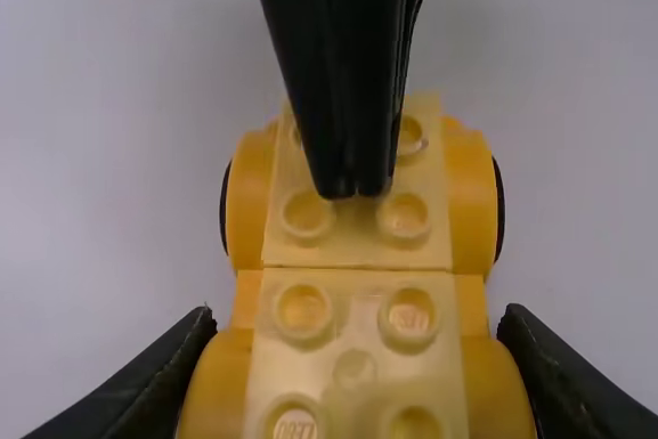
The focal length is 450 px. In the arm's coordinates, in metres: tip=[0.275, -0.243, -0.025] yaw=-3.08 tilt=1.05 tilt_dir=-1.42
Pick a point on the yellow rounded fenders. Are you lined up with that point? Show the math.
Yellow rounded fenders: at (217, 392)
Where the gripper would land, going straight down: (348, 334)
Error right in the picture: about -0.017 m
Error up in the picture: about -0.014 m
Picture right, in the arm's axes = (cos(yaw), sin(yaw)) = (cos(-3.08), sin(-3.08)) = (-0.998, -0.062)
Picture up, in the arm's axes = (-sin(yaw), cos(yaw)) = (0.062, -0.998)
Move = error right * picture right + error up * picture up = -0.017 * (-0.998, -0.062) + (-0.014) * (0.062, -0.998) = (0.016, 0.015) m
Target = tip + move = (0.275, -0.243) + (0.016, 0.015) = (0.291, -0.228) m
Length of the move = sqrt(0.016^2 + 0.015^2) = 0.022 m
Lined up (within 0.02 m)? 0.022 >= 0.02, so no
